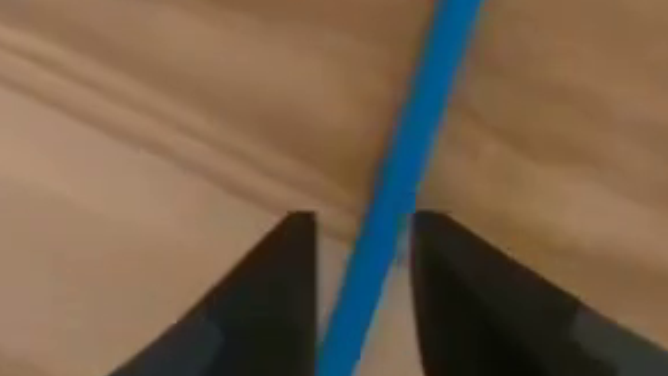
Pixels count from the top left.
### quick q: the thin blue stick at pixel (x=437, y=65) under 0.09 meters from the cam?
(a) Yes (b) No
b

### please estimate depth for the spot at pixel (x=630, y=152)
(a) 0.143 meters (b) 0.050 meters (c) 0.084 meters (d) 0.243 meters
a

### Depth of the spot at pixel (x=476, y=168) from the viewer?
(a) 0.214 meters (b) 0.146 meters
b

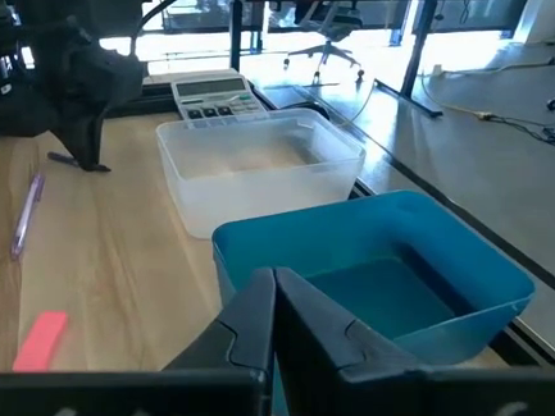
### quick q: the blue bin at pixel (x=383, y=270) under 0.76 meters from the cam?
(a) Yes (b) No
a

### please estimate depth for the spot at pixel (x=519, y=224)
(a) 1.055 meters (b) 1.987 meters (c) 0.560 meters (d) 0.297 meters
b

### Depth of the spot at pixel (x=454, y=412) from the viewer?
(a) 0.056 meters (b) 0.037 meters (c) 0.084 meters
b

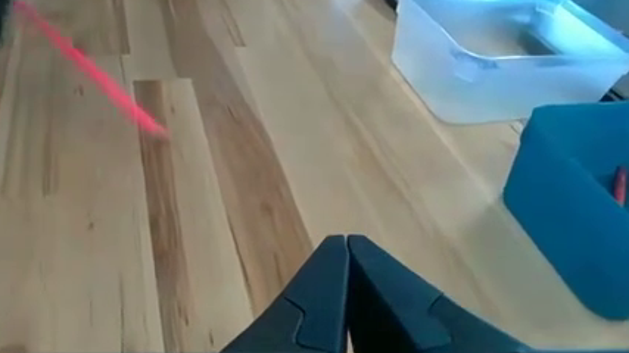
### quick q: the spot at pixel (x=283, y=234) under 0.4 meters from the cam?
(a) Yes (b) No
a

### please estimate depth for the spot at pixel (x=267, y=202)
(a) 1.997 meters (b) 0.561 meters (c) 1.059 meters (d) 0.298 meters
d

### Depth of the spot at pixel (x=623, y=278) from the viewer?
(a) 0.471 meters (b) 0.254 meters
b

